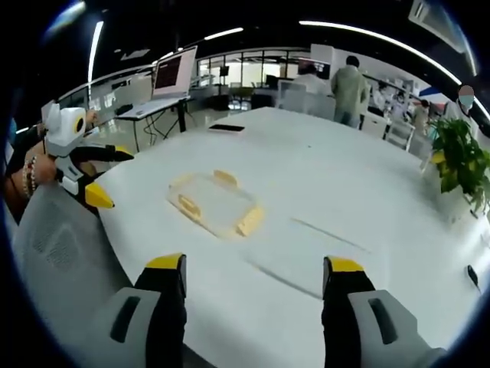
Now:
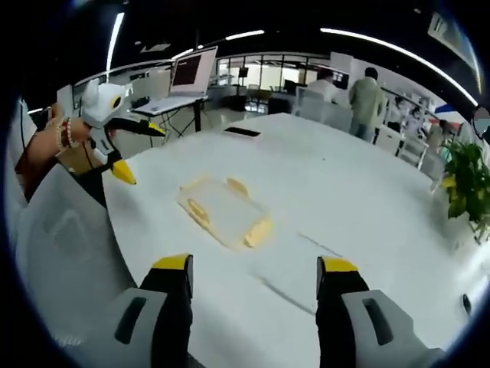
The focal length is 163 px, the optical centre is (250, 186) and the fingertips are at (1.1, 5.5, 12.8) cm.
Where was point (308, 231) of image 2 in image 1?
[299, 215]
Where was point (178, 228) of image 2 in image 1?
[169, 224]
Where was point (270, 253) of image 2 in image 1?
[264, 239]
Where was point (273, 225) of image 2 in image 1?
[264, 213]
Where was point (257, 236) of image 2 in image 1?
[248, 224]
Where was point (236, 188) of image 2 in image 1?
[225, 180]
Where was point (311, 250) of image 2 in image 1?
[305, 233]
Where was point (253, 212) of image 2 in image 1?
[242, 202]
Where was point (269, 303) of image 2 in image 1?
[266, 289]
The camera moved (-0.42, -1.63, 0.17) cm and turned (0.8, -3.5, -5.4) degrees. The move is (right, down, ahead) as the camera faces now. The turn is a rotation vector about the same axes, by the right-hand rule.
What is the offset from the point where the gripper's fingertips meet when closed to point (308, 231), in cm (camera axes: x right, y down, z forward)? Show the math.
In image 1: (299, 215)
Lens distortion: small
Without the rotation = (299, 215) rotated by (-0.8, 3.5, 5.4) degrees = (307, 223)
Shift in y = 223 - 231 = -8 px, too small to triangulate
Estimated depth ~ 27.1 cm
Right of the camera ~ 10.3 cm
Down from the camera ~ 8.2 cm
From the fingertips = (right, down, depth) - fingertips = (10.3, 8.2, 27.1) - (1.1, 5.5, 12.8) = (9.2, 2.7, 14.3) cm
If I closed now, would that point be between the fingertips? no
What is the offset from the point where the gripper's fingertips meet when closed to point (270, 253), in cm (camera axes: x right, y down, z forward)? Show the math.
In image 1: (264, 239)
Lens distortion: too large to triangulate
Estimated depth ~ 23.4 cm
Right of the camera ~ 3.1 cm
Down from the camera ~ 10.3 cm
From the fingertips = (right, down, depth) - fingertips = (3.1, 10.3, 23.4) - (1.1, 5.5, 12.8) = (2.0, 4.8, 10.6) cm
If I closed now, would that point be between the fingertips? no
